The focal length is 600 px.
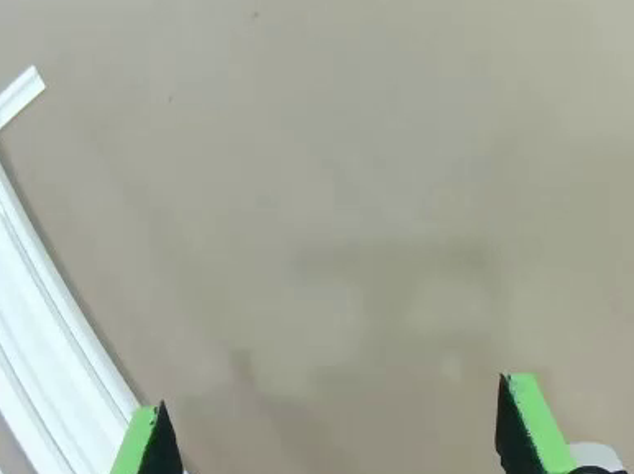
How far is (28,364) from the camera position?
0.833 ft

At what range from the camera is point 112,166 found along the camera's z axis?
0.878 ft

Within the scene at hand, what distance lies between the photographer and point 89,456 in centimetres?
24.6

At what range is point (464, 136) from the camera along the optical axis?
24.5 centimetres

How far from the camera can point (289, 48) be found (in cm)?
26.1

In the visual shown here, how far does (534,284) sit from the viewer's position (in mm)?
235

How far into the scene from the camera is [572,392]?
229 mm

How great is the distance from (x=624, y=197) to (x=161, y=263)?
0.20 m

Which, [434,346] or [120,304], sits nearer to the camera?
[434,346]

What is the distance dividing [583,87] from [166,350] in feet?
0.71

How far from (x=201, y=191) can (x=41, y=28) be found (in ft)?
0.44

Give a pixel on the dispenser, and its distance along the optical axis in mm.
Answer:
(4, 307), 258 mm

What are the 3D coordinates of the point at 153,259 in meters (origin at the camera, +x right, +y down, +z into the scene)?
(-0.073, 0.010, 0.259)

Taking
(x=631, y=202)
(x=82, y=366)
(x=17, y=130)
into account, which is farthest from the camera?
(x=17, y=130)

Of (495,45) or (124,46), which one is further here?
(124,46)

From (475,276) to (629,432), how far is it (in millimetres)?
98

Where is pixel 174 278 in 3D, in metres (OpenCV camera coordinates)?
(-0.062, 0.018, 0.257)

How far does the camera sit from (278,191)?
0.25 meters
